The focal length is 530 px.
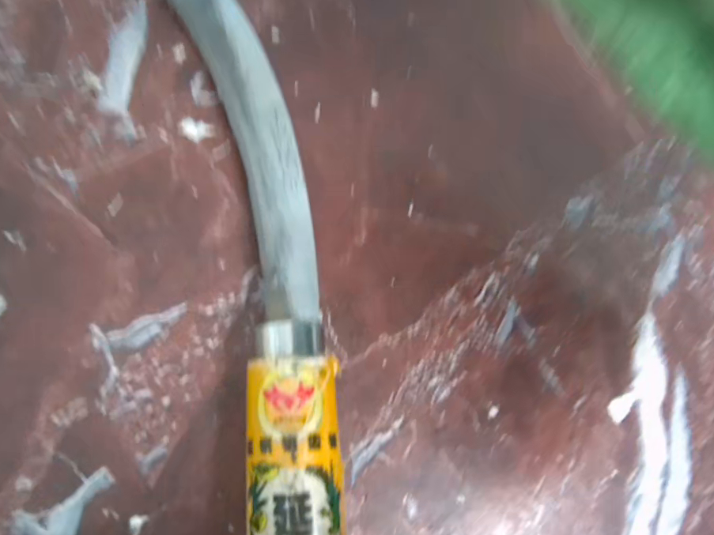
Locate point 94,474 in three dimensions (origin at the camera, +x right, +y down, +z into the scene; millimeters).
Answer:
(-62, 46, 118)

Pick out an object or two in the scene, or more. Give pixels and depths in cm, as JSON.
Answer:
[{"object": "orange label", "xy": [296, 499], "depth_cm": 10.6}]

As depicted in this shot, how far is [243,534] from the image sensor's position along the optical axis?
0.122m

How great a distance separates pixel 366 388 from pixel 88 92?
4.14 inches

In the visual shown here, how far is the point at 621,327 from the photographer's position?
0.161 metres

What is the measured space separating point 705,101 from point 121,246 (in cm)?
12.3

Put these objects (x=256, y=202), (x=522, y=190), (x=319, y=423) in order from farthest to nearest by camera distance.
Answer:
1. (x=522, y=190)
2. (x=256, y=202)
3. (x=319, y=423)

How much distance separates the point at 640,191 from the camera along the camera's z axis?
17.5 centimetres

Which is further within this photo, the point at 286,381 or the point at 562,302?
the point at 562,302

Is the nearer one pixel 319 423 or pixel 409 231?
pixel 319 423

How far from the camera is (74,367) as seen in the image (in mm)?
123

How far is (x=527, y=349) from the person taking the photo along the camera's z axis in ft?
0.499

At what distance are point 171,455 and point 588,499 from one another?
0.111 meters

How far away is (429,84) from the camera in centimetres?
16.8

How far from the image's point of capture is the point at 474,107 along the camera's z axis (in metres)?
0.169

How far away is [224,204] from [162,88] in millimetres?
35

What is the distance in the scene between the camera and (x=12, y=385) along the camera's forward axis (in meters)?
0.119

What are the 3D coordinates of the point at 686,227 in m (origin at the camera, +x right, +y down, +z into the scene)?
(0.102, -0.011, 0.176)
